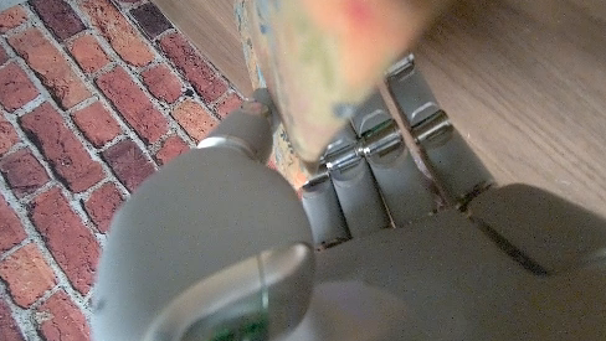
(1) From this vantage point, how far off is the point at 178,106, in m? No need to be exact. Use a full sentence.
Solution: From the lens, the point at 178,106 is about 0.59 m away.
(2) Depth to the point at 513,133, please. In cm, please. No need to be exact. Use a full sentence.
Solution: The estimated depth of the point at 513,133 from the camera is 17 cm.
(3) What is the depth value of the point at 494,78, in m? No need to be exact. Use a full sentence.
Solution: In this image, the depth of the point at 494,78 is roughly 0.16 m.
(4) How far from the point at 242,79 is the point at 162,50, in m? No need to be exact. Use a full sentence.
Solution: The 3D distance between the point at 162,50 and the point at 242,79 comes to 0.23 m.
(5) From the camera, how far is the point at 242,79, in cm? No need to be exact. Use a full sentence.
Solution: In camera coordinates, the point at 242,79 has a depth of 54 cm.
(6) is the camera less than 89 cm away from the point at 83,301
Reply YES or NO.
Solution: YES
